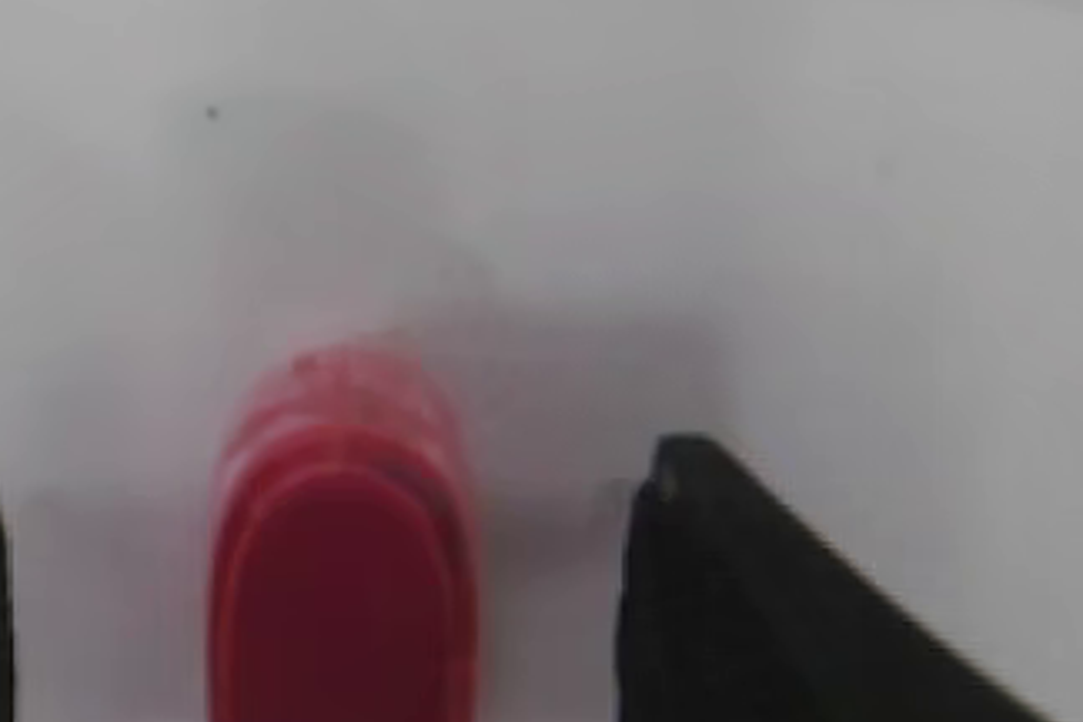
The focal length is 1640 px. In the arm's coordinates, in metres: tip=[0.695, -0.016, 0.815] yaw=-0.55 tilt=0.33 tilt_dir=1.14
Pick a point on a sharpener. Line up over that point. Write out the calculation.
Sharpener: pixel (345, 663)
Going straight down, the gripper lands at: (304, 489)
Error right in the picture ≈ 0.002 m
Error up in the picture ≈ -0.009 m
Picture right, in the arm's axes = (cos(yaw), sin(yaw)) = (cos(-0.55), sin(-0.55)) = (0.853, -0.523)
Picture up, in the arm's axes = (-sin(yaw), cos(yaw)) = (0.523, 0.853)
Move = error right · picture right + error up · picture up = 0.002 · (0.853, -0.523) + (-0.009) · (0.523, 0.853) = (-0.003, -0.009) m
Target = tip + move = (0.695, -0.016) + (-0.003, -0.009) = (0.692, -0.025) m
Distance to move = √((-0.003)² + (-0.009)²) = 0.009 m
Lined up before the move (within 0.02 m)? 0.009 < 0.02, so yes
